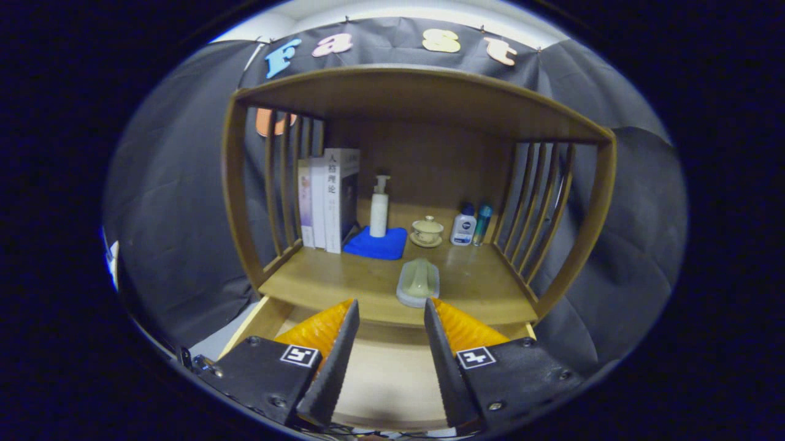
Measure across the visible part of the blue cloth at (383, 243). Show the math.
Physical size ≈ 13.6 cm
Edges: (349, 242), (405, 244)
Size in pixels = sqrt((405 - 349)^2 + (244 - 242)^2) = 56 px
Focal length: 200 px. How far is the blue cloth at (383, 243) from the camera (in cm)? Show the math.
Depth = focal length * physical size / size in pixels = 200 * 13.6 / 56 = 48.6 cm
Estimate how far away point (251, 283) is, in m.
0.264
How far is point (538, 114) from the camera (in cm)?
19.1
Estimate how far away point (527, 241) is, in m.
0.394
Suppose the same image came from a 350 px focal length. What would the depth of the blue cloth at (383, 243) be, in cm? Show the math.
Depth = focal length * physical size / size in pixels = 350 * 13.6 / 56 = 85.0 cm
